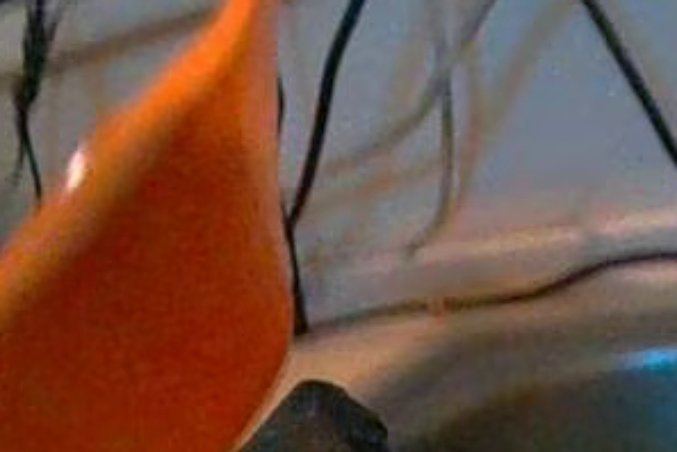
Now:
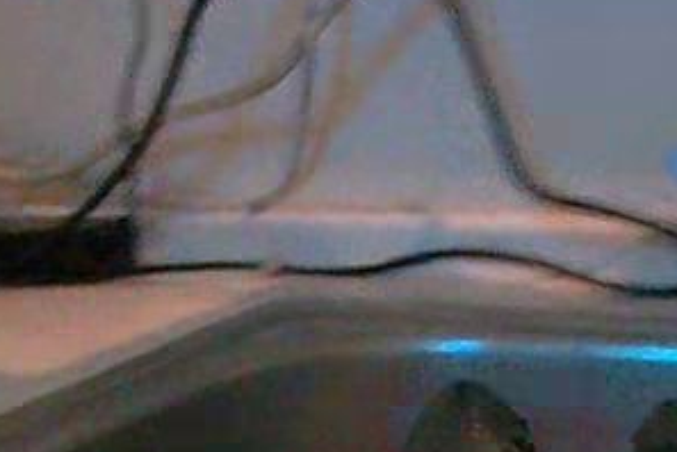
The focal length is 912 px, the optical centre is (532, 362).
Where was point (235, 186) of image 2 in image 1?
[390, 231]
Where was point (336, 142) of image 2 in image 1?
[484, 169]
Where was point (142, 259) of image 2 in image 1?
[309, 318]
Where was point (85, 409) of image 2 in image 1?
out of view
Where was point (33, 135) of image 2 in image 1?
hidden
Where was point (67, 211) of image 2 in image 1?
hidden
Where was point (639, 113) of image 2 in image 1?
out of view
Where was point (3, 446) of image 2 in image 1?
out of view
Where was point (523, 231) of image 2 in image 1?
out of view
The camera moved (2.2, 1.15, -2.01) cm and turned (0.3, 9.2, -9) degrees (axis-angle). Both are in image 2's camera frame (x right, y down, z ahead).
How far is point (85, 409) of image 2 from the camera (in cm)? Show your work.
Same point in image 1: out of view, so can't triangulate
Estimated depth ≈ 34.6 cm
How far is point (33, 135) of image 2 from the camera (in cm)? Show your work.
Same point in image 1: hidden, so can't triangulate
Estimated depth ≈ 57.5 cm
